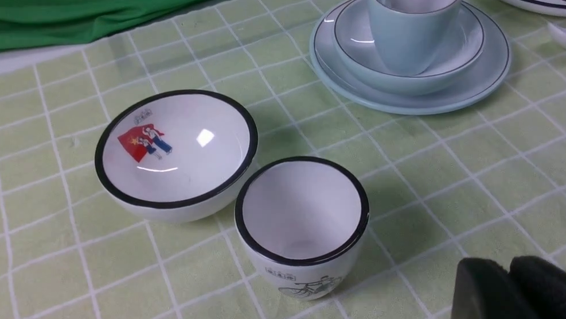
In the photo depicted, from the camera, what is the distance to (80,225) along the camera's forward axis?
38.3 centimetres

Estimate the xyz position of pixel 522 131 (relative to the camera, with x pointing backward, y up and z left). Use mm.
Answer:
(-417, 22, -195)

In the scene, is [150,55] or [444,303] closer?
[444,303]

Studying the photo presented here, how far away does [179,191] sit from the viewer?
387 mm

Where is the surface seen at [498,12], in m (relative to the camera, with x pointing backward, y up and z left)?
(-0.519, 0.148, -0.217)

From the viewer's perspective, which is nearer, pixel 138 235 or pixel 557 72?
pixel 138 235

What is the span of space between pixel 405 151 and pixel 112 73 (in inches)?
10.99

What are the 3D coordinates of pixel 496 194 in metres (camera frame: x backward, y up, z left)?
(-0.379, -0.026, -0.158)

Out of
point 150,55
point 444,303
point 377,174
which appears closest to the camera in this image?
point 444,303

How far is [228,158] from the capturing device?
387 millimetres

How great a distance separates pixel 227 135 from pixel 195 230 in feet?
0.241

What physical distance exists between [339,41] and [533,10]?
0.691ft

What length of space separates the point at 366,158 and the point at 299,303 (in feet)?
0.431

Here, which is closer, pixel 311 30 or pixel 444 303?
pixel 444 303

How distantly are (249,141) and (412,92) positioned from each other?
0.144 meters

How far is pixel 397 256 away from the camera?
13.82 inches

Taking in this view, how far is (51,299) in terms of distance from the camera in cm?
34.6

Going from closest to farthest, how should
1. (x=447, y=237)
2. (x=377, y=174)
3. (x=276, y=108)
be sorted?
1. (x=447, y=237)
2. (x=377, y=174)
3. (x=276, y=108)

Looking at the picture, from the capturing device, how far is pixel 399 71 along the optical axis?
0.436 meters

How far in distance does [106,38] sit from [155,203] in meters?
0.266

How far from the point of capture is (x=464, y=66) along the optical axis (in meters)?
0.400

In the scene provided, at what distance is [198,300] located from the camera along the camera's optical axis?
33.9 cm

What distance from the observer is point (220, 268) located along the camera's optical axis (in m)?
0.353
